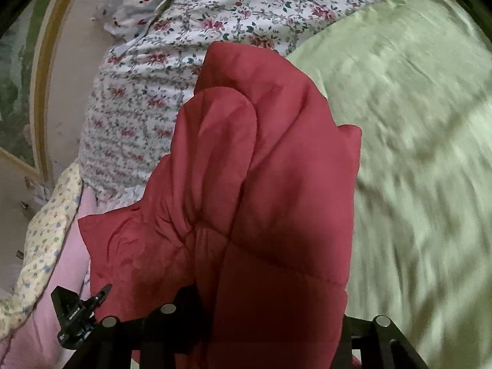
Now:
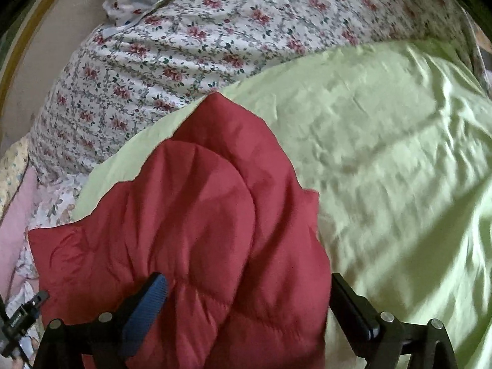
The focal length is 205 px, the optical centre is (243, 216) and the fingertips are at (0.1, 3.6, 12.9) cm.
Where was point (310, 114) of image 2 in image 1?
[363, 87]
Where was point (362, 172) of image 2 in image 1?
[440, 158]
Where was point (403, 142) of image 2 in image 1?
[479, 111]
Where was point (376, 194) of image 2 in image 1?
[460, 187]
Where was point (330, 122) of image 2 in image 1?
[389, 93]
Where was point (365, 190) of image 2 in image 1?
[447, 182]
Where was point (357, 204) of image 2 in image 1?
[439, 202]
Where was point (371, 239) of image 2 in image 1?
[456, 255]
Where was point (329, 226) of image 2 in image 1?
[406, 237]
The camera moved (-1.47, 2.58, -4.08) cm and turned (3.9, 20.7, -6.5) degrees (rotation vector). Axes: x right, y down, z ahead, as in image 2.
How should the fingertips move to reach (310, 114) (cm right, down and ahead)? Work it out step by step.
Same point in image 1: (363, 87)
Lens distortion: too large to triangulate
Depth ≈ 27.6 cm
Right of the camera ≈ 10.2 cm
Down from the camera ≈ -15.6 cm
From the fingertips = (right, down, depth) - fingertips = (10.2, -15.6, 27.6) - (0.1, 3.6, 12.9) = (10.1, -19.2, 14.7) cm
Between the fingers? no
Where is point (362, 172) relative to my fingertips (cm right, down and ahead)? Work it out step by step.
Same point in image 1: (440, 158)
Lens distortion: too large to triangulate
Depth ≈ 19.4 cm
Right of the camera ≈ 13.0 cm
Down from the camera ≈ -4.7 cm
From the fingertips = (right, down, depth) - fingertips = (13.0, -4.7, 19.4) - (0.1, 3.6, 12.9) = (12.9, -8.3, 6.5) cm
Between the fingers? no
